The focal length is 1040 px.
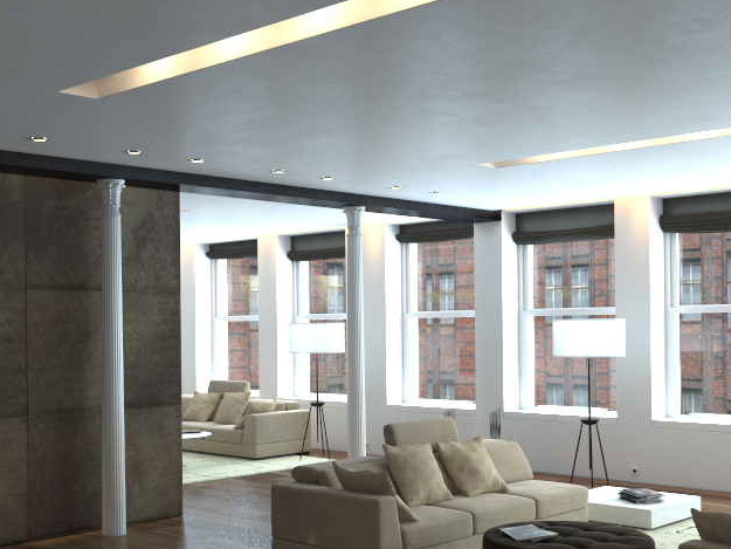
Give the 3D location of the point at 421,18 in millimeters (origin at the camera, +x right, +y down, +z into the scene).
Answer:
(238, -1098, 4531)

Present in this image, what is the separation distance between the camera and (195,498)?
10088 millimetres

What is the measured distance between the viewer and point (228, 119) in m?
6.61

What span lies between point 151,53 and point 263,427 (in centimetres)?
849

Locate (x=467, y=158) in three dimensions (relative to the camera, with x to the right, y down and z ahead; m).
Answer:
(0.80, -0.91, 8.33)

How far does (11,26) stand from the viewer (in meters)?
4.48

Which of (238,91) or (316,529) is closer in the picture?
(238,91)

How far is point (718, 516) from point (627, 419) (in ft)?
19.8

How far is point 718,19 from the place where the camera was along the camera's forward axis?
467 cm

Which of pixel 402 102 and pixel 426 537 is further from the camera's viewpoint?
pixel 426 537

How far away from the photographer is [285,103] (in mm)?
6162

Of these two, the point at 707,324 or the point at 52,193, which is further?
the point at 707,324

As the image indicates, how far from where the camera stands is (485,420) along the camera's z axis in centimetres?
1228

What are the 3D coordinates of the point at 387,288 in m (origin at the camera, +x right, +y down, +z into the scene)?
(0.28, 0.18, 13.42)

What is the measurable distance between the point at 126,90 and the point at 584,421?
6.26 m

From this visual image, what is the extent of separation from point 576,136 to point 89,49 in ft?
12.4

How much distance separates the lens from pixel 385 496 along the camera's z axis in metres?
6.58

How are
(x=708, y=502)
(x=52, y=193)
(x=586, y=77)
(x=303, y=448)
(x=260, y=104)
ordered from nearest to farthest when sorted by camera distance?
(x=586, y=77) < (x=260, y=104) < (x=52, y=193) < (x=708, y=502) < (x=303, y=448)

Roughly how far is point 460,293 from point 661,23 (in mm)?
8445

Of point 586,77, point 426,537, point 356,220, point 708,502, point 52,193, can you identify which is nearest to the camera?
point 586,77

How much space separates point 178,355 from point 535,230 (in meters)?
4.93

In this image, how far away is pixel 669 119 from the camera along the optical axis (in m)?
6.92

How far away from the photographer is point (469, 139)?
7.49 metres
